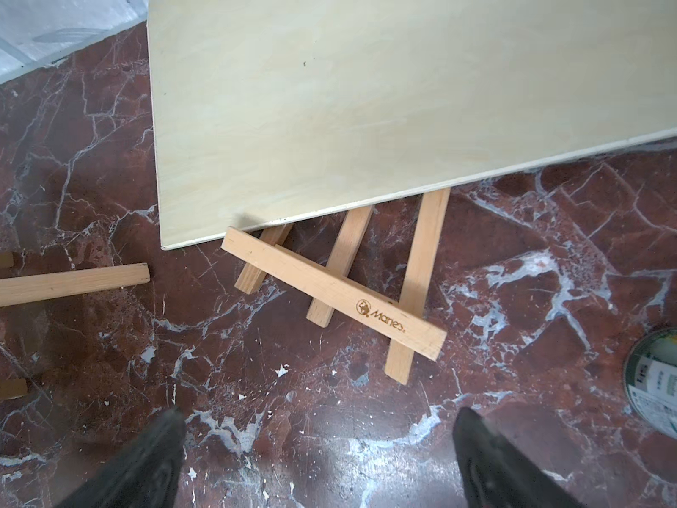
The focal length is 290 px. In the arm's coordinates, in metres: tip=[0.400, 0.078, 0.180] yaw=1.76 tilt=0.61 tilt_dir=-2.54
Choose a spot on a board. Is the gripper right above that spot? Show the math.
Board: pixel (359, 109)
Going straight down, the gripper lands at: (368, 333)
Gap right in the image ≈ -0.002 m
Gap up in the image ≈ 0.176 m
Image right, in the arm's axes = (cos(yaw), sin(yaw)) = (cos(1.76), sin(1.76)) = (-0.188, 0.982)
Image up, in the arm's axes = (-sin(yaw), cos(yaw)) = (-0.982, -0.188)
Move = gap right · image right + gap up · image up = -0.002 · (-0.188, 0.982) + 0.176 · (-0.982, -0.188) = (-0.172, -0.035) m
New position = tip + move = (0.400, 0.078) + (-0.172, -0.035) = (0.228, 0.043) m
Length of the move = √((-0.172)² + (-0.035)²) = 0.176 m
Lined up (within 0.02 m)? 0.176 ≥ 0.02, so no
